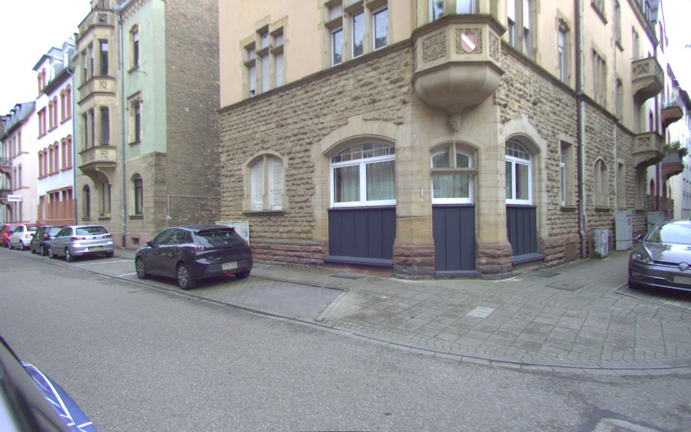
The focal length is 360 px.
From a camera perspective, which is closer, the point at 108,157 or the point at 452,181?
the point at 452,181

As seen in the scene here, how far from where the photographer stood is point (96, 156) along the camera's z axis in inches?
751

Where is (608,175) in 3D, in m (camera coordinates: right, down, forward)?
(10.70, -1.54, 14.34)

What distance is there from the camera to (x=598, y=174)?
44.9ft

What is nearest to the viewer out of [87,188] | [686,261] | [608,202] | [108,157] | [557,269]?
[686,261]

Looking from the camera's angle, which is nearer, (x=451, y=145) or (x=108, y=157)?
(x=451, y=145)

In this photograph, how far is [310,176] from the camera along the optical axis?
1024cm

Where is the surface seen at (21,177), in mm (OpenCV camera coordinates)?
(-31938, -3650, 36008)

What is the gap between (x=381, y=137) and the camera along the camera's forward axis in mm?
8717

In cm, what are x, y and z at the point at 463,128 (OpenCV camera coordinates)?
(283, -193, 825)

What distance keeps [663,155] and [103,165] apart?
29701 mm

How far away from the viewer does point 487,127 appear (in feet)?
27.0

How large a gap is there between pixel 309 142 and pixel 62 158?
26.0 metres

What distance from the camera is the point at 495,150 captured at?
819 centimetres

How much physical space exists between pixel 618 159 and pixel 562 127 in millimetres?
7169

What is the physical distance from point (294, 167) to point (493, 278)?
6.08 m

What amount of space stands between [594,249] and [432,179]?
754 centimetres

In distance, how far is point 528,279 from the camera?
806 centimetres

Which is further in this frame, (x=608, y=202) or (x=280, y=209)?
(x=608, y=202)

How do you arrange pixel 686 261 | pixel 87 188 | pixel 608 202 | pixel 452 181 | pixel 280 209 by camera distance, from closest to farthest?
pixel 686 261 → pixel 452 181 → pixel 280 209 → pixel 608 202 → pixel 87 188

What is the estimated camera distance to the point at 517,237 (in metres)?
9.09

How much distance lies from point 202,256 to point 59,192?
26.4m

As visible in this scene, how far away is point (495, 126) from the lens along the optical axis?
819 centimetres
